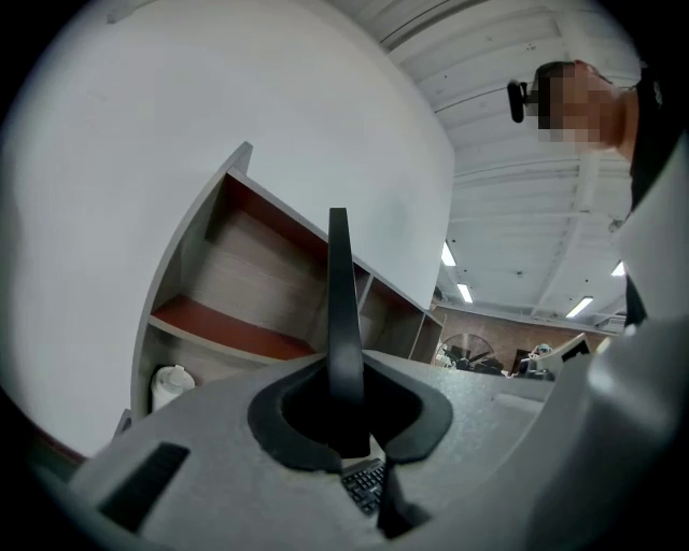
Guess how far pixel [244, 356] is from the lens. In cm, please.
It's roughly 19.4 centimeters from the lens.
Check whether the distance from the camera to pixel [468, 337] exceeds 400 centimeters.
no
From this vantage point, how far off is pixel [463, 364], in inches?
Maybe 58.1 inches.
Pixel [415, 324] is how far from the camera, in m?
Its depth is about 0.515 meters.
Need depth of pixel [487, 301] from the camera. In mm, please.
Roughly 3941 millimeters from the viewpoint.
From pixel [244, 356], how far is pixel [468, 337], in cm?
They're about 264.0 centimeters apart.
